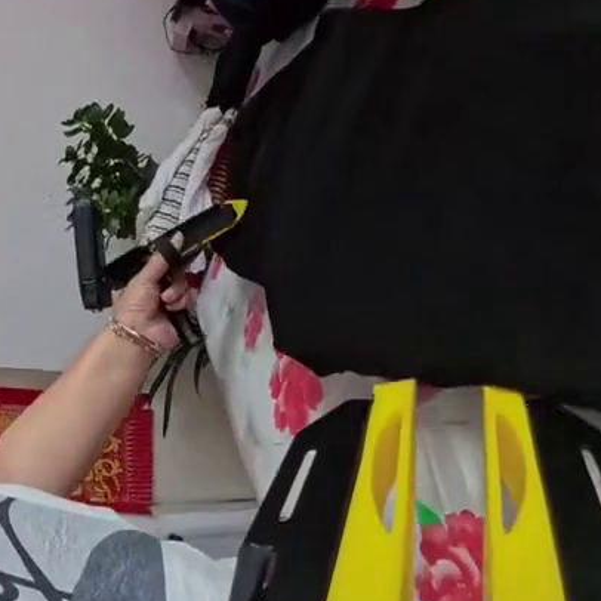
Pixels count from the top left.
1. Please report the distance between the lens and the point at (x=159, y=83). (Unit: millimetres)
1566 mm or so.
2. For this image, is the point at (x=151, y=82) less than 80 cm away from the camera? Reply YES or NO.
NO.
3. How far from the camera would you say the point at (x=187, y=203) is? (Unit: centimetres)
Somewhere near 96.7 cm.
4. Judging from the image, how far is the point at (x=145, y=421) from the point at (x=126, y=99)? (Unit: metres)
Approximately 1.463 m.
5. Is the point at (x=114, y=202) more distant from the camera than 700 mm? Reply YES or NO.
YES.
